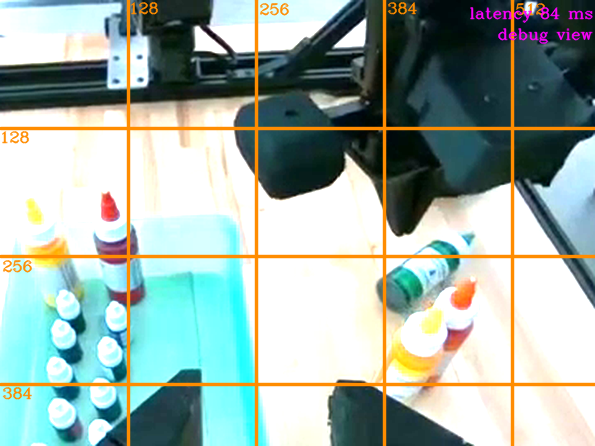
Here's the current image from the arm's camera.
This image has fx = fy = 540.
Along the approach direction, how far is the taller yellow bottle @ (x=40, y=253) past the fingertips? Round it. 12 in
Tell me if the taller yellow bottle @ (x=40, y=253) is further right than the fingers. no
